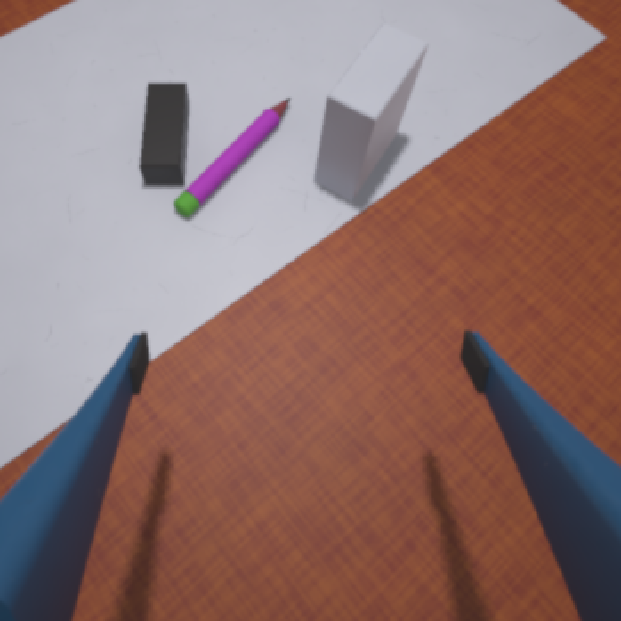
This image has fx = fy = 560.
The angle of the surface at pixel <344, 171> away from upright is 0 deg.
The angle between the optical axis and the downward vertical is 20 deg.
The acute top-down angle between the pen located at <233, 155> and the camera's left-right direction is 53 deg.
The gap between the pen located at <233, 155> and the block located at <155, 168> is 0.5 centimetres.
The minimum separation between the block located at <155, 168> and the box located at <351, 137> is 6.8 centimetres.
